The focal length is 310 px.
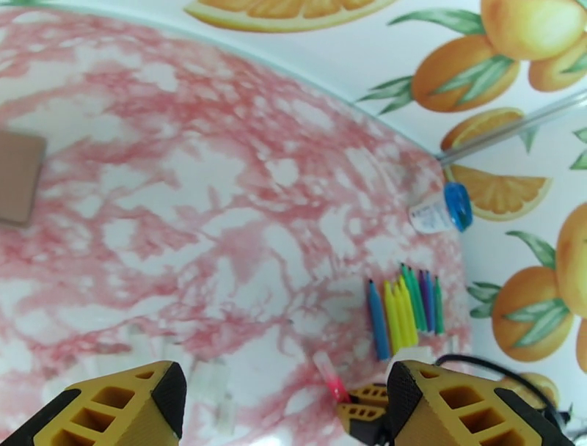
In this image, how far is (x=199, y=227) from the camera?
0.282m

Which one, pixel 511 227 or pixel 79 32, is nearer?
pixel 79 32

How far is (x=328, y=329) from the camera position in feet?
1.160

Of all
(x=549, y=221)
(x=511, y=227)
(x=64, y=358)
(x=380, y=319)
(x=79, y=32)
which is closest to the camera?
(x=64, y=358)

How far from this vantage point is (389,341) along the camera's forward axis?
42.6cm

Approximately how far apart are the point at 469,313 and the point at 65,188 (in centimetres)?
93.7

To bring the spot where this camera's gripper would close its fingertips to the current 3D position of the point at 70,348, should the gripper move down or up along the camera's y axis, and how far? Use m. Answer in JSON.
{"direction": "down", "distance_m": 0.043}

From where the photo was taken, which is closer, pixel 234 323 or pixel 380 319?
pixel 234 323

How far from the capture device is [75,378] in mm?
170

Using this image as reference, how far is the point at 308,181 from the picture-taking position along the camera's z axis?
0.398 m

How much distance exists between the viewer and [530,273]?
617 millimetres

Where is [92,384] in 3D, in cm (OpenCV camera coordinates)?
(-5.5, 4.4, 6.5)

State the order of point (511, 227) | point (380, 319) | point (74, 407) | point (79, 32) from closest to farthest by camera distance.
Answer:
point (74, 407) < point (79, 32) < point (380, 319) < point (511, 227)

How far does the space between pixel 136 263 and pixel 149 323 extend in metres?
0.051

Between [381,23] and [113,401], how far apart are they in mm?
506

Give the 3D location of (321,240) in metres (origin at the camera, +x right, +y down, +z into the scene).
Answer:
(0.041, 0.016, 0.385)

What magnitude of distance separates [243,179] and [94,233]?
169 millimetres

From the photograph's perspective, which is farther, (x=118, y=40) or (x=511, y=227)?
(x=511, y=227)

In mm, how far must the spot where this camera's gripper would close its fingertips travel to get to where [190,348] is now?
185

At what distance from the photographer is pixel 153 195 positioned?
0.259 metres

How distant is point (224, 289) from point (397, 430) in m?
0.225

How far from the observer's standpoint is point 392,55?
0.443m

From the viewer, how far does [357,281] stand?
41.1 cm

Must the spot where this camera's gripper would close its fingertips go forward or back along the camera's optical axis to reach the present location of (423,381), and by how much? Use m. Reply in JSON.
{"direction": "back", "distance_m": 0.018}

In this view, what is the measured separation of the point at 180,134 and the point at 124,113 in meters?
0.064

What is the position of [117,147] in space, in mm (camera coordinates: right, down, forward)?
(-154, -73, 245)

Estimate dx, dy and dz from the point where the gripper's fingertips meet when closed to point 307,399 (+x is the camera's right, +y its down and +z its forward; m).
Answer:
(0.019, 0.141, 0.215)
